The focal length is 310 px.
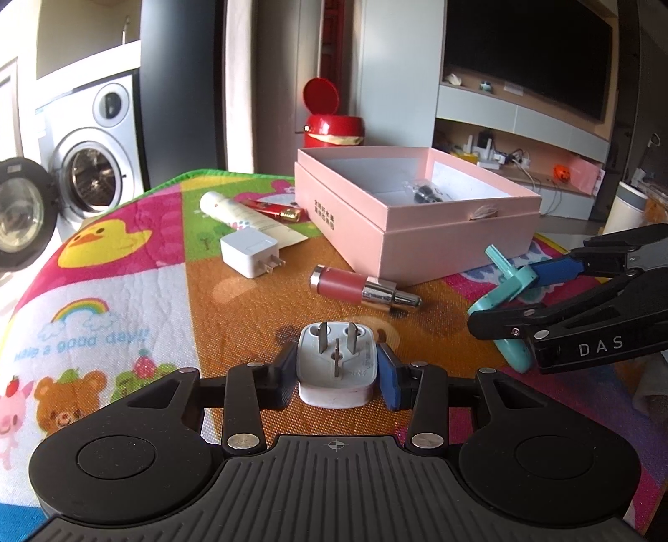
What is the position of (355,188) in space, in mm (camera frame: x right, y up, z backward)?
(15, 63, -223)

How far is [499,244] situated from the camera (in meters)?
0.259

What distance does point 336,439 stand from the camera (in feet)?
0.207

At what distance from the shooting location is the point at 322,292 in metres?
0.213

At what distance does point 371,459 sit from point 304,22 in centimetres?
150.1

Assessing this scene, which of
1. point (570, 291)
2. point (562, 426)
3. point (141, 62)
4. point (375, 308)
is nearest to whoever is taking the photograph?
point (562, 426)

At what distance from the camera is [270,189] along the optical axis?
40.3 centimetres

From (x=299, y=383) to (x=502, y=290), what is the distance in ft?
0.446

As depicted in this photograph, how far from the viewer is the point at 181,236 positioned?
0.955 ft

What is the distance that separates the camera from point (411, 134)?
1.546m

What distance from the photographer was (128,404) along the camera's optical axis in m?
0.066

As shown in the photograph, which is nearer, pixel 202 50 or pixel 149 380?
pixel 149 380

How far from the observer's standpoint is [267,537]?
3.5cm

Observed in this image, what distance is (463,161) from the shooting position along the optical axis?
1.145 ft

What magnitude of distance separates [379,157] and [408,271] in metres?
0.213

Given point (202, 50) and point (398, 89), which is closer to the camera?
point (202, 50)

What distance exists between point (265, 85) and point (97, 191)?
0.922m

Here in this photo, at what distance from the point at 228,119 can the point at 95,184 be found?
734 millimetres

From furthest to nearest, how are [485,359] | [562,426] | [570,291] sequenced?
[570,291], [485,359], [562,426]

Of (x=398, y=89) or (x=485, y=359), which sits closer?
(x=485, y=359)

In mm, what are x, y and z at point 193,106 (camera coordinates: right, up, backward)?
(-526, 624, -949)

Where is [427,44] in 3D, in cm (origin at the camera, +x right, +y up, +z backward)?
(48.1, 120.0, -125.2)

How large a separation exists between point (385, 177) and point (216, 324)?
29.7 centimetres
